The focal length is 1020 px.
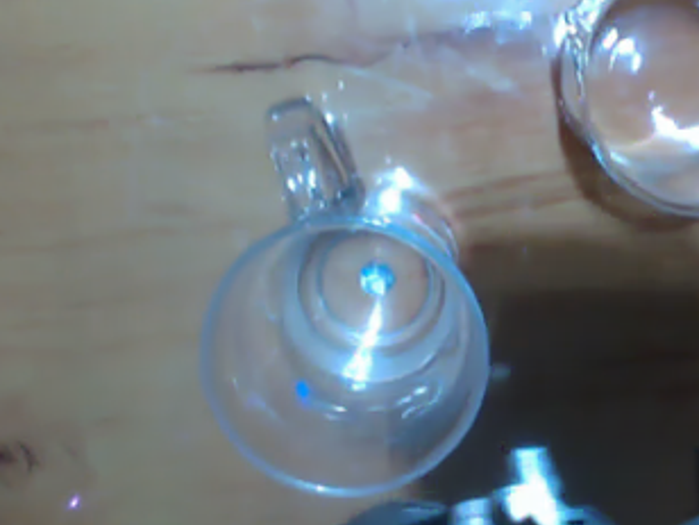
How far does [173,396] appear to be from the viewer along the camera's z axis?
473mm

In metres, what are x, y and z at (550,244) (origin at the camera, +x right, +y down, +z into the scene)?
(0.087, -0.008, 0.439)

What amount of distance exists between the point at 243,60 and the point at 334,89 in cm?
4.0

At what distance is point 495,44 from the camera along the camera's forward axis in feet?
1.394

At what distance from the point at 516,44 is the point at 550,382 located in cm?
14.9

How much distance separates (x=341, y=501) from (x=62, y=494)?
127 millimetres

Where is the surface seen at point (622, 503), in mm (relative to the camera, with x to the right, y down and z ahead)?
(124, 109, 459)

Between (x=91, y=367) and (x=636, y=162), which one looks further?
(x=91, y=367)

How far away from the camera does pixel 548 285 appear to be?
0.443m

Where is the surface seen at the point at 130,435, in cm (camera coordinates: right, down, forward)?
(-9.8, 7.8, 47.9)

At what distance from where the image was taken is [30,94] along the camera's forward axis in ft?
1.485

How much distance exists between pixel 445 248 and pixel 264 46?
0.379 ft

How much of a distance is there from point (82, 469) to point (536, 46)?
0.911ft

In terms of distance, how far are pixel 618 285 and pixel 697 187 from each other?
54mm

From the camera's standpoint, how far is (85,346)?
473mm

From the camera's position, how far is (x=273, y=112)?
1.450 ft

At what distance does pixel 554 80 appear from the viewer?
42.5cm

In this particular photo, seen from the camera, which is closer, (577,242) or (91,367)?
(577,242)

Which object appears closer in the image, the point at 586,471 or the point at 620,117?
the point at 620,117

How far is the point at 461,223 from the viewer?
0.442 meters

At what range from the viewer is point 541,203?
43.6 cm
